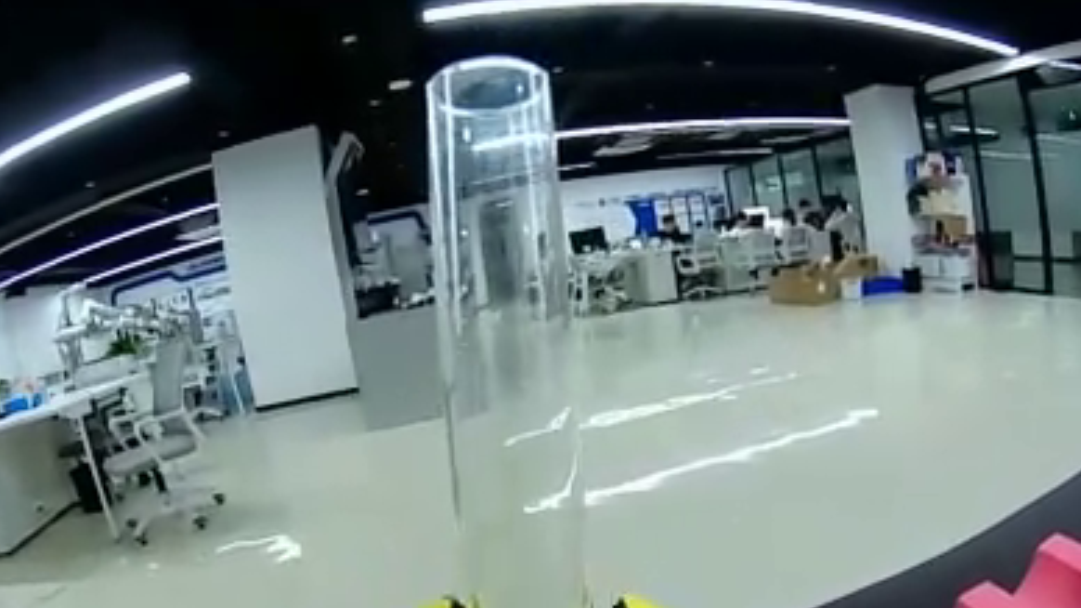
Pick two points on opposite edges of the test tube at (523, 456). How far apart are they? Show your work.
Actual size ≈ 2.0 cm
Edges: (452, 461), (577, 453)
Size in the image = √((577 − 452)² + (461 − 453)²) = 125 px
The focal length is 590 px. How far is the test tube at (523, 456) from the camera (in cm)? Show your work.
Distance = focal length × actual size ÷ size in the image = 590 × 2.0 ÷ 125 = 9.4 cm
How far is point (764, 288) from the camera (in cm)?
609.9
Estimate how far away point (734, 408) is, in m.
3.108
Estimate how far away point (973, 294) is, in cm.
455.1
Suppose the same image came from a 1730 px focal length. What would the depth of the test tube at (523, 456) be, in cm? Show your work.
Distance = focal length × actual size ÷ size in the image = 1730 × 2.0 ÷ 125 = 27.7 cm
